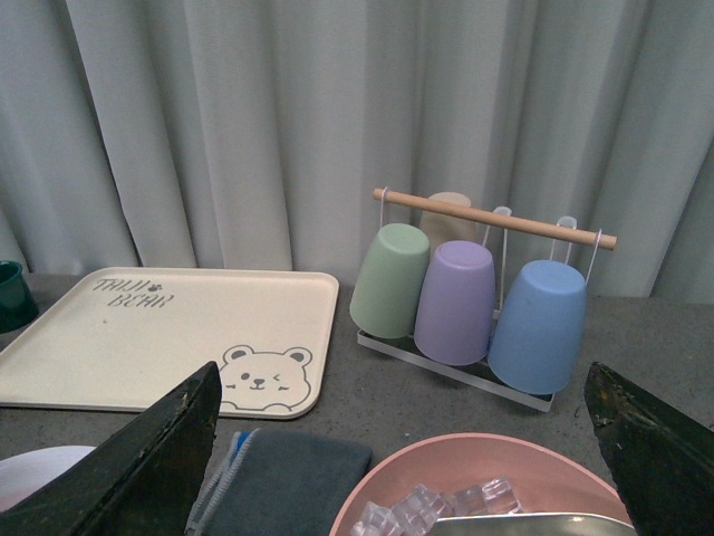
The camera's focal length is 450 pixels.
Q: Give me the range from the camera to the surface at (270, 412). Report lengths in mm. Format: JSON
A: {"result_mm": 442}
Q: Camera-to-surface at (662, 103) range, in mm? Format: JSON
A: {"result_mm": 525}
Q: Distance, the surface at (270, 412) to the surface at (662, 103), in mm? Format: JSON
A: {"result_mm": 571}
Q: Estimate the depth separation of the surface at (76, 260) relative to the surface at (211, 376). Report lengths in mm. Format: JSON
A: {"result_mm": 592}
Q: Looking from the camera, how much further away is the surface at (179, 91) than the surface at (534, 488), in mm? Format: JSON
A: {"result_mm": 243}
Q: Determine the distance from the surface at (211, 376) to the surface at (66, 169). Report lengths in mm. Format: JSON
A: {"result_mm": 627}
